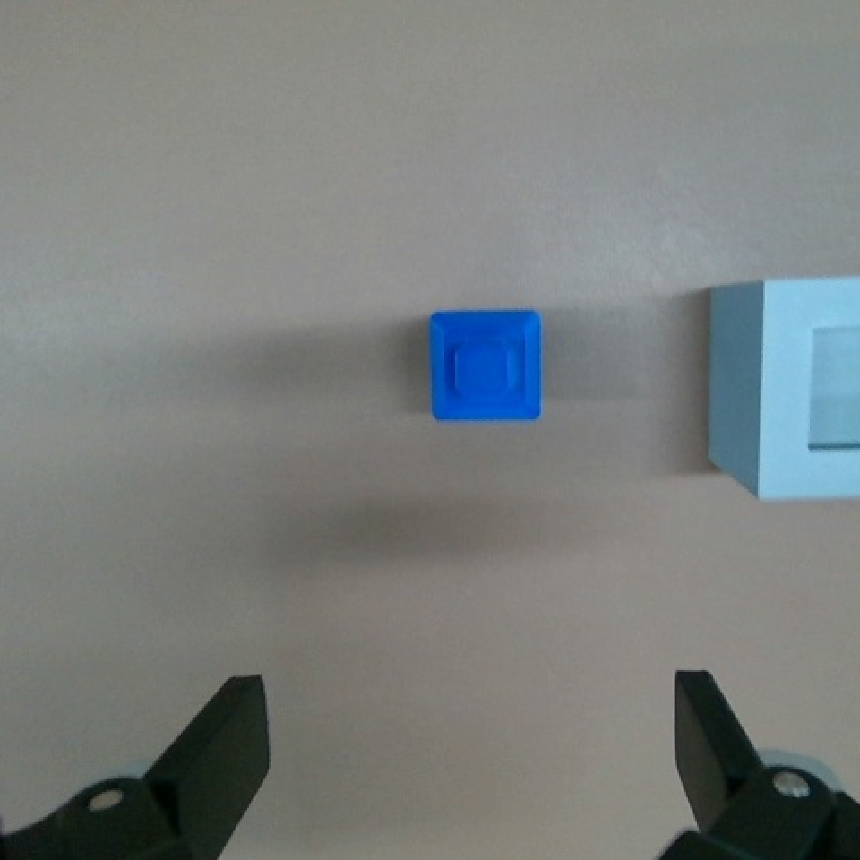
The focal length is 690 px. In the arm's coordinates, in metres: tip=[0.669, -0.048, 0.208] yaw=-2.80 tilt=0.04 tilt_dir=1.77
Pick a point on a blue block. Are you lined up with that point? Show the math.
Blue block: pixel (844, 377)
Going straight down, the gripper lands at: (505, 465)
Error right in the picture ≈ 0.145 m
Error up in the picture ≈ 0.049 m
Picture right, in the arm's axes = (cos(yaw), sin(yaw)) = (cos(-2.80), sin(-2.80)) = (-0.942, -0.335)
Picture up, in the arm's axes = (-sin(yaw), cos(yaw)) = (0.335, -0.942)
Move = error right × picture right + error up × picture up = 0.145 × (-0.942, -0.335) + 0.049 × (0.335, -0.942) = (-0.120, -0.095) m
New position = tip + move = (0.669, -0.048) + (-0.120, -0.095) = (0.549, -0.143) m
Distance to move = √((-0.120)² + (-0.095)²) = 0.153 m
Lined up (within 0.02 m)? 0.153 ≥ 0.02, so no
